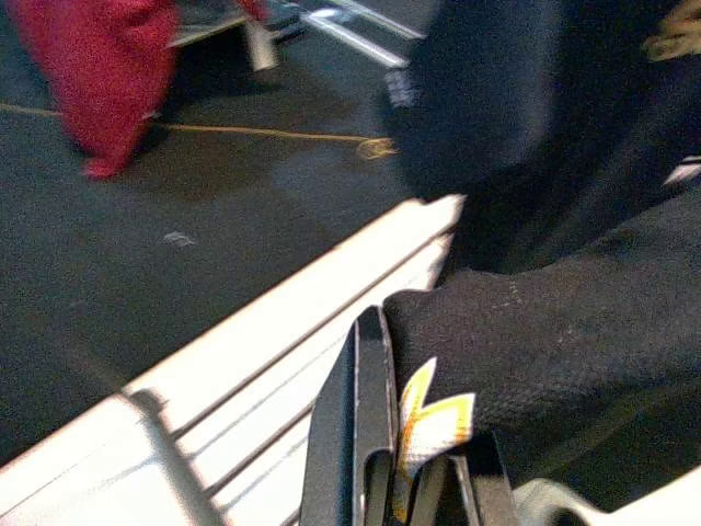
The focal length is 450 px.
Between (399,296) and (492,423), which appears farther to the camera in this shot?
(399,296)

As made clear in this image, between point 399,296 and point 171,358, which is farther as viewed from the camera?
point 171,358

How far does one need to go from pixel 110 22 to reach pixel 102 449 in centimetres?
93.3

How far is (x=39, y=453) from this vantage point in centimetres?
81.3

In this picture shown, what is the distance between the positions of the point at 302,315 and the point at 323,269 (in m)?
0.127

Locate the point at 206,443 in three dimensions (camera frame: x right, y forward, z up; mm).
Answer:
(-274, 823, -339)

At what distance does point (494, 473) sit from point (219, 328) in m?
0.960

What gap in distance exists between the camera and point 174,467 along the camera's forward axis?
803 mm

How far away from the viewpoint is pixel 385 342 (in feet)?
0.277

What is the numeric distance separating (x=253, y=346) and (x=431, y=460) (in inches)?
36.00

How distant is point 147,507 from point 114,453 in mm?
123

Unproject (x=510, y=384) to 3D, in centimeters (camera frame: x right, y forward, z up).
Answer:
(2.5, 7.0, -1.9)

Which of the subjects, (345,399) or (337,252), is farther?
(337,252)

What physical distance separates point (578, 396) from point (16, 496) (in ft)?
3.346

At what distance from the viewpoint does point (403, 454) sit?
2.70 inches

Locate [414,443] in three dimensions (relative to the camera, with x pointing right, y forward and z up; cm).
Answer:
(1.0, 6.9, -2.8)

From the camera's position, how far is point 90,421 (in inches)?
33.34

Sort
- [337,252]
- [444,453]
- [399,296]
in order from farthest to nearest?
1. [337,252]
2. [399,296]
3. [444,453]

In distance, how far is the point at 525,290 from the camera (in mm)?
88

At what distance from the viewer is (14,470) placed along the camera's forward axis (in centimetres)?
79.6

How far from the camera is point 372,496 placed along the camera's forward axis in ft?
0.216

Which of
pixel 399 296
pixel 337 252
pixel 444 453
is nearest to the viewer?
pixel 444 453

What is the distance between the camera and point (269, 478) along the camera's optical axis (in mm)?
802
